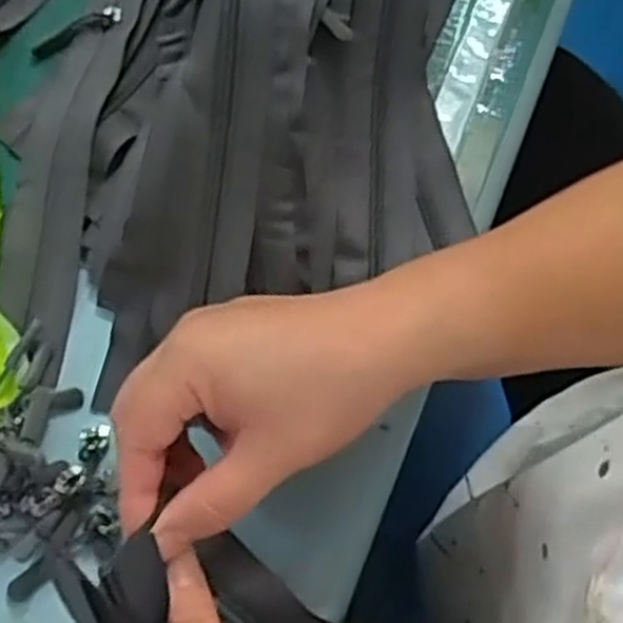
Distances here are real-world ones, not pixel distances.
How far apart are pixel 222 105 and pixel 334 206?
0.07 m

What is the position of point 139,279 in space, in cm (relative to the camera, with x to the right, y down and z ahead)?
(-7.7, -1.5, 38.0)

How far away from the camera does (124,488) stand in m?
0.32

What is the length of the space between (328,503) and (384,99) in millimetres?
194

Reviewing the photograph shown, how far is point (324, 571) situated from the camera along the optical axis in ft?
1.17

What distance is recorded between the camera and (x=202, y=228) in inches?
14.67

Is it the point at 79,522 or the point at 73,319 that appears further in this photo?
the point at 73,319

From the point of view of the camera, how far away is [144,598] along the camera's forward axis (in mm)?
304

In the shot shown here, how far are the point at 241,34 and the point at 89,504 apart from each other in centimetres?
21.1

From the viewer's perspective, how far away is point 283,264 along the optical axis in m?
0.38

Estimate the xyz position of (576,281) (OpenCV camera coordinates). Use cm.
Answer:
(10.3, -1.2, 32.4)

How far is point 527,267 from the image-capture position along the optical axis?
32.2cm

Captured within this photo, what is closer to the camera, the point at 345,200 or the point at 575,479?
the point at 575,479

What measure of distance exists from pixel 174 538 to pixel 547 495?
0.472 ft

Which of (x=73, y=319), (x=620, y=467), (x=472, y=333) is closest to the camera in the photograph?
(x=620, y=467)

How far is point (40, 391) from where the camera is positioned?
0.38 meters

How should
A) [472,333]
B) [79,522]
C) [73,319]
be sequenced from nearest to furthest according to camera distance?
[472,333], [79,522], [73,319]

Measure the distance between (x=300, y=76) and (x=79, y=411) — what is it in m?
0.18

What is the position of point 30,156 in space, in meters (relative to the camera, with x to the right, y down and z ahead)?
(-0.139, -0.077, 0.413)

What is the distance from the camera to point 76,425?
14.97 inches

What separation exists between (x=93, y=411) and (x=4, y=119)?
0.16 metres

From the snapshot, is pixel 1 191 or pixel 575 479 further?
pixel 1 191

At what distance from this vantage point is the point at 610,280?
12.84 inches
